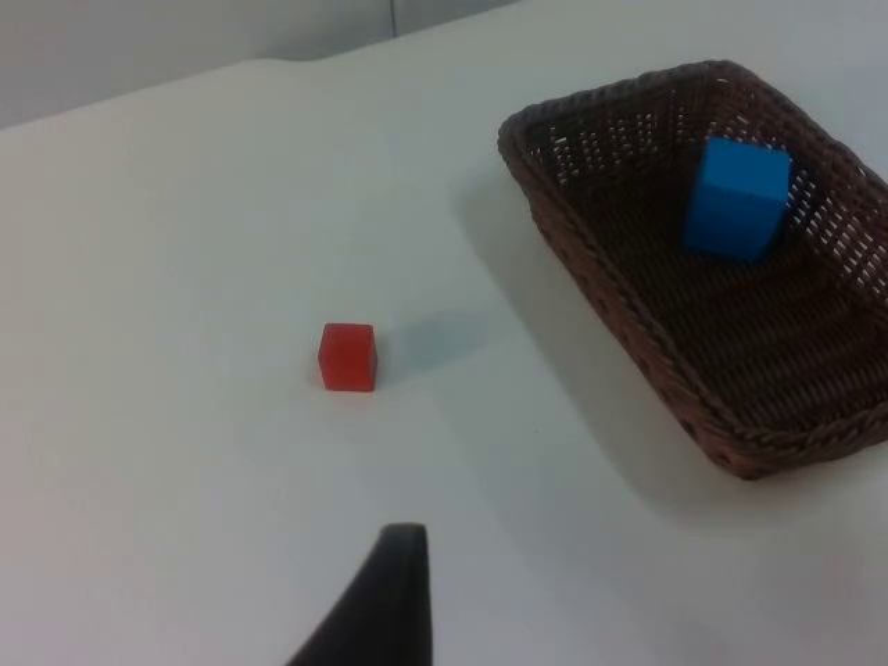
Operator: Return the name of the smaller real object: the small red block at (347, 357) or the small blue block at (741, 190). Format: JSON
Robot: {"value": "small red block"}
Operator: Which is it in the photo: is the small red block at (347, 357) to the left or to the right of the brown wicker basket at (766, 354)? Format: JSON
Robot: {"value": "left"}
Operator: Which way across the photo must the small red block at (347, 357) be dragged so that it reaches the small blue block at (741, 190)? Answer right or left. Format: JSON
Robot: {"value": "right"}
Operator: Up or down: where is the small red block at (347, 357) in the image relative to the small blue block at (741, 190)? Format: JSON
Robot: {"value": "down"}
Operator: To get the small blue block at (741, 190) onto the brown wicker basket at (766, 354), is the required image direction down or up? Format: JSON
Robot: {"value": "down"}
